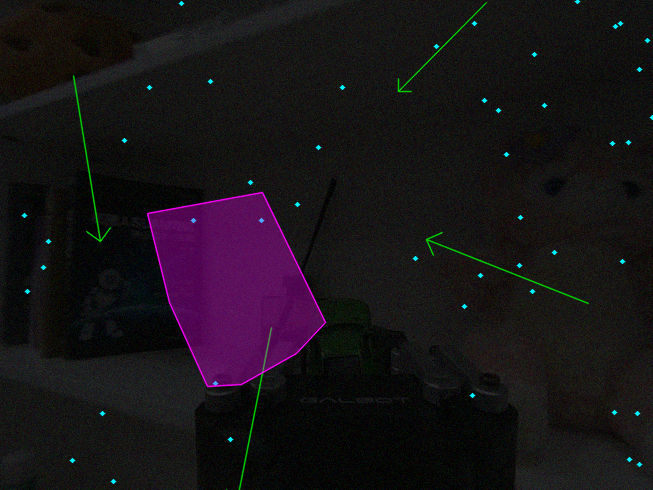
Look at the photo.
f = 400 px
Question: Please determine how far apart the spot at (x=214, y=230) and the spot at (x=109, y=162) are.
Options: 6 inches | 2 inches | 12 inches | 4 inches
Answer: 12 inches

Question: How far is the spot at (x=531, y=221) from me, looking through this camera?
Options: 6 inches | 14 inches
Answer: 14 inches

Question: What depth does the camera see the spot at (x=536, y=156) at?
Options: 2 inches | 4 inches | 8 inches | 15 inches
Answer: 15 inches

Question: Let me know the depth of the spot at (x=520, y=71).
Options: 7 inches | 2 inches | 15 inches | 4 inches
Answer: 15 inches

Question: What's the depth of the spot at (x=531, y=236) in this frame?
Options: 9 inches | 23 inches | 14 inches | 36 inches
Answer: 14 inches

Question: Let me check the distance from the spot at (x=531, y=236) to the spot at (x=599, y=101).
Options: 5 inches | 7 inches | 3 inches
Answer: 7 inches

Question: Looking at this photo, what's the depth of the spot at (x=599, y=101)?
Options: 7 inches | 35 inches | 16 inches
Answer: 16 inches

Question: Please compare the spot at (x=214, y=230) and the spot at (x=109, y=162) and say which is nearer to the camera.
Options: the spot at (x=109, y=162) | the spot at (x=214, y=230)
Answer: the spot at (x=214, y=230)

